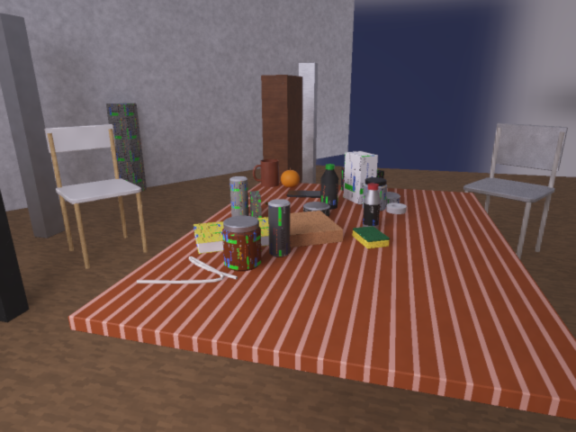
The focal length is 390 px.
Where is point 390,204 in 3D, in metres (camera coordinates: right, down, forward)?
(0.339, -0.037, 1.304)

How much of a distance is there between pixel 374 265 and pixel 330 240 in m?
0.161

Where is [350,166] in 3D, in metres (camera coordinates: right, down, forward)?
(0.221, -0.174, 1.390)

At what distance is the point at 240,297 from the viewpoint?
771 mm

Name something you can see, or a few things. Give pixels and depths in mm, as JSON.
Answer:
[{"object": "sponge", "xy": [371, 237], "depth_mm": 1009}, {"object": "can", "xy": [279, 228], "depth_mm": 923}, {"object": "phone", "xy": [303, 193], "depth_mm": 1481}]

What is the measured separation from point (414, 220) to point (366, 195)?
206 millimetres

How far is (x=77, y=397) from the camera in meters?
1.465

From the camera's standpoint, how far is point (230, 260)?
2.859ft

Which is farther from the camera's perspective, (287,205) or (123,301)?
(287,205)

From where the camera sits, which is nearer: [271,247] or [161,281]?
[161,281]

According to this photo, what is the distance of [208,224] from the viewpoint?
1.097 meters

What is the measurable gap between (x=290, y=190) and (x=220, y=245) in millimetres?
602

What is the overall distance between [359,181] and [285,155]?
49.53 inches

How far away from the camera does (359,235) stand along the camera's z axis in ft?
3.396

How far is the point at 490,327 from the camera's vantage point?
2.207 ft

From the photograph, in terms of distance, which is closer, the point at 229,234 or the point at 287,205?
the point at 229,234

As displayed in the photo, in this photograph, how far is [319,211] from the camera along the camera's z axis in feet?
3.865

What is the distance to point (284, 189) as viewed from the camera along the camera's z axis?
1580 millimetres
